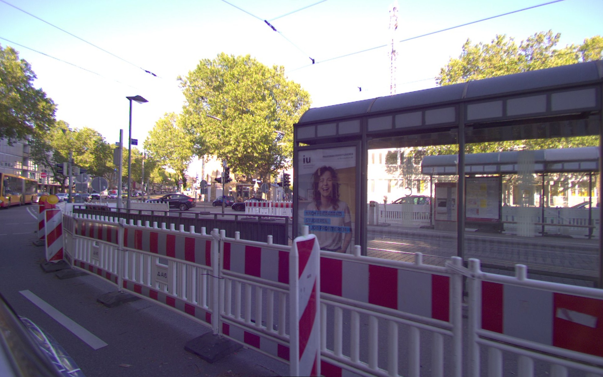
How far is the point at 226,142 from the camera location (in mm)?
39713

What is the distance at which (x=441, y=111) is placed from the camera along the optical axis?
4.23m

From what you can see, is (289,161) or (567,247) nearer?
(567,247)

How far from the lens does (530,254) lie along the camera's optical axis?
330 inches

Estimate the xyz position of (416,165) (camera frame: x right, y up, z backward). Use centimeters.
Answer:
(169, 30, -441)

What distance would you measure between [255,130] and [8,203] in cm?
2615

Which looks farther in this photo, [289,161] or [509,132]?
[289,161]

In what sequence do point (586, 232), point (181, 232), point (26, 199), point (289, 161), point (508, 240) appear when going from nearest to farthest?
1. point (181, 232)
2. point (508, 240)
3. point (586, 232)
4. point (26, 199)
5. point (289, 161)

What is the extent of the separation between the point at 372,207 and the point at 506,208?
10.3 meters

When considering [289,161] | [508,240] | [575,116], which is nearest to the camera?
[575,116]

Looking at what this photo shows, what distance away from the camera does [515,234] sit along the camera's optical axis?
460 inches

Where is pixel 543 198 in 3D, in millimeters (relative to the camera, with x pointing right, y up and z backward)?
(2829, -121, -3600)

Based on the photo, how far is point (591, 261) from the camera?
24.9 feet

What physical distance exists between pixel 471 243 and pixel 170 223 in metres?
9.35

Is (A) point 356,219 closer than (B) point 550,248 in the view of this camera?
Yes

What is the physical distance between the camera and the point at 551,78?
3.67 meters

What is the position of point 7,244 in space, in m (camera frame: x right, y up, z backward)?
(-8.49, -1.63, -9.20)

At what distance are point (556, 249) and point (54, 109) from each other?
51.8 metres

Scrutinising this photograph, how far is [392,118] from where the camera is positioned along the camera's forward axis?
4.64 meters

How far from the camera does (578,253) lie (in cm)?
868

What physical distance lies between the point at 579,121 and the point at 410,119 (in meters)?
2.56

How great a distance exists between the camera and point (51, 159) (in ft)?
230

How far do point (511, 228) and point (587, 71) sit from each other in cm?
1060
